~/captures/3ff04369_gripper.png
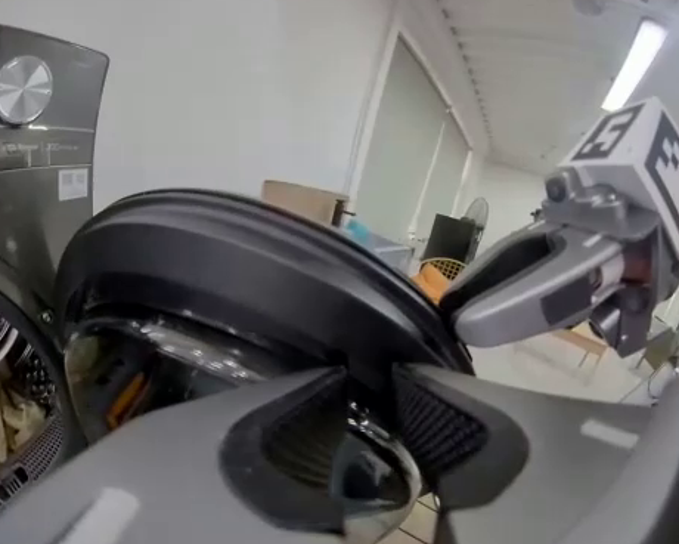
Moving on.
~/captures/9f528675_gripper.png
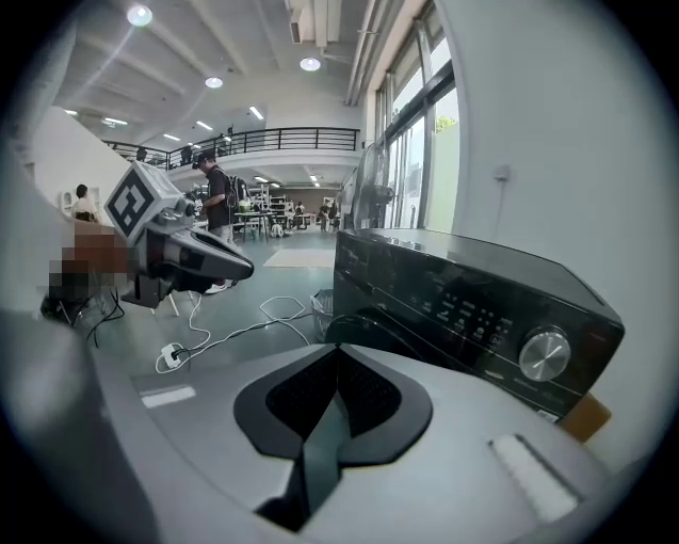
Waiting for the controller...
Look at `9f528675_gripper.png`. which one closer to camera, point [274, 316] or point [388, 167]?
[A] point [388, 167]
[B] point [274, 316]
B
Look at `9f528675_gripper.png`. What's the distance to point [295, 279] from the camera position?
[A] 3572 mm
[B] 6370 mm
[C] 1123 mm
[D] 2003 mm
D
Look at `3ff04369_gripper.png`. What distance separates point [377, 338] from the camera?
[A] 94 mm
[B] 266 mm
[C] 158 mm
A
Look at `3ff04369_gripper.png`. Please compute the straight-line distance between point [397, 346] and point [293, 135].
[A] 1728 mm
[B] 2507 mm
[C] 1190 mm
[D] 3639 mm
C
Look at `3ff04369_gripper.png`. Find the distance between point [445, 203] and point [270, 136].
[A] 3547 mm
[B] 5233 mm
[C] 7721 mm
A
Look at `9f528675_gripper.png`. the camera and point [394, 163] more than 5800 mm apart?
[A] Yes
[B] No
B
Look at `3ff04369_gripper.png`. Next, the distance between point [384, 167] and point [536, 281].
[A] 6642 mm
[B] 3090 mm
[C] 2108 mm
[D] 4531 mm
C
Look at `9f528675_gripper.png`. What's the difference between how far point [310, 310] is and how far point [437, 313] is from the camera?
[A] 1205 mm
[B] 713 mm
A
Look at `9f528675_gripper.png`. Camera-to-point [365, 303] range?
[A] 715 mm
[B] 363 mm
B
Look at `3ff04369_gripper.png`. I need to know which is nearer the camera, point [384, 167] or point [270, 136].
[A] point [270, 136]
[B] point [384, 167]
A
